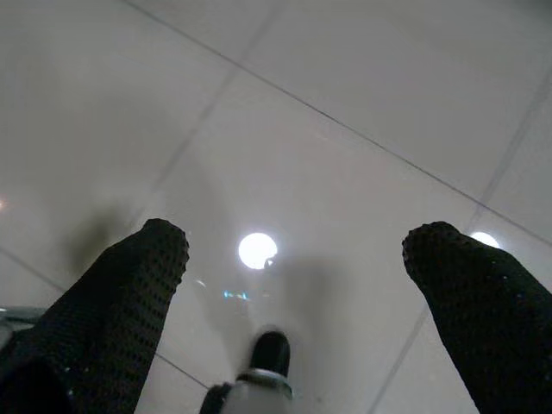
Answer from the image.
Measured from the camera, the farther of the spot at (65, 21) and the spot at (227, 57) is the spot at (65, 21).
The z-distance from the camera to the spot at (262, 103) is 667 mm.
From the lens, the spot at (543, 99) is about 697 mm away.
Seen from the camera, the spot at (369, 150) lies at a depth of 655 mm.
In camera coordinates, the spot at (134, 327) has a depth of 70 mm.
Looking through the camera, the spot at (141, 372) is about 70 mm away.
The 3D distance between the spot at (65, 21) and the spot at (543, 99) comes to 1073 mm.
